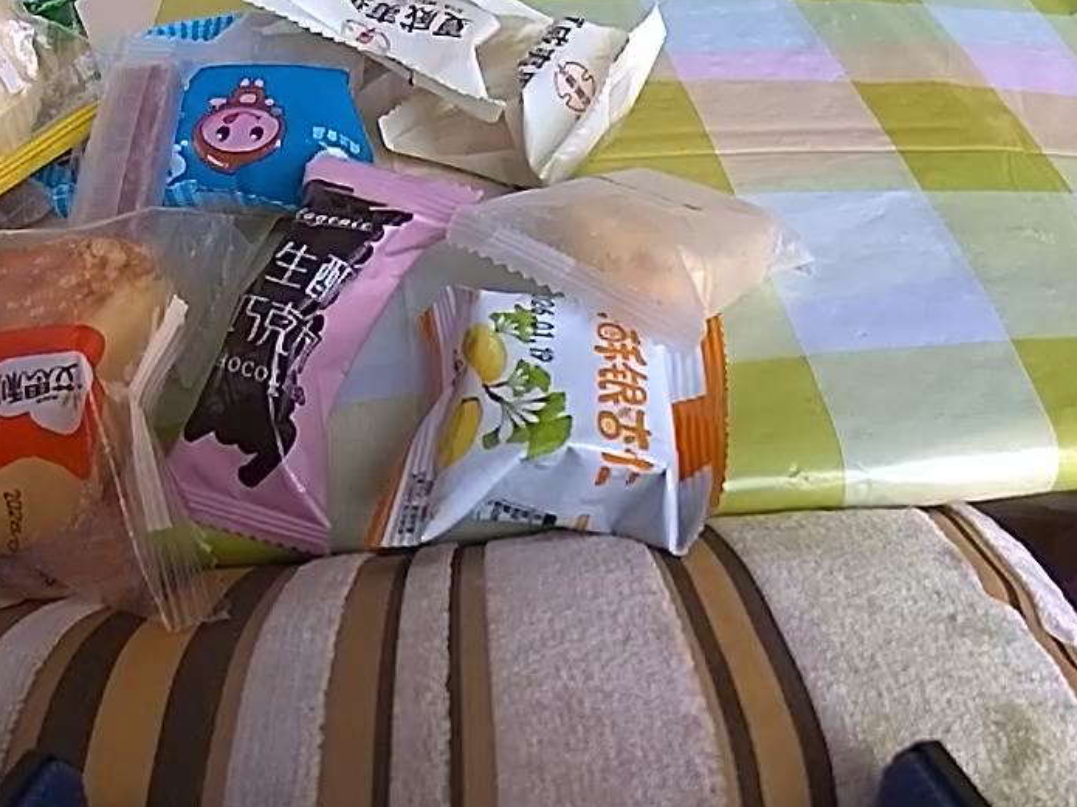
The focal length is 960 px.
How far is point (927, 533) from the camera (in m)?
0.177
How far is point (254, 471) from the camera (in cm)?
17.8
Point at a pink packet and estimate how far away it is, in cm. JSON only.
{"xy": [251, 443], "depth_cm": 17.6}
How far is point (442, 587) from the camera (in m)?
0.149
